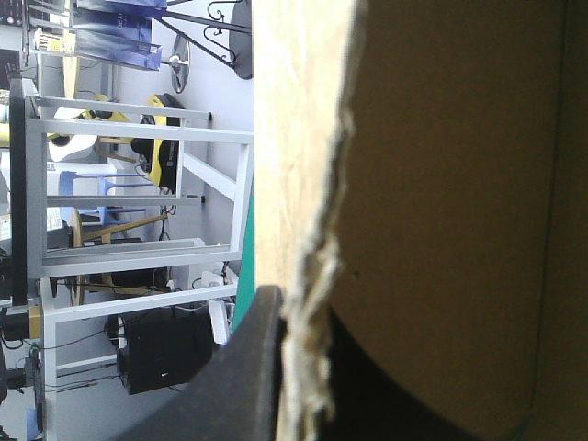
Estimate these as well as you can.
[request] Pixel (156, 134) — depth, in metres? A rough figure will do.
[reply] 2.1m
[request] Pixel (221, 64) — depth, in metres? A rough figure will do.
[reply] 3.1m
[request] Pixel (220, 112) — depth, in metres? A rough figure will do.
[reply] 3.1m
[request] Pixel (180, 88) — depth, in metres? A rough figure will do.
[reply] 3.7m
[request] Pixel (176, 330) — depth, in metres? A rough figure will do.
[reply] 2.6m
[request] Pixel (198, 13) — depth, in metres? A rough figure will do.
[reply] 3.0m
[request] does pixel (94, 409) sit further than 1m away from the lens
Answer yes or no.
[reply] yes
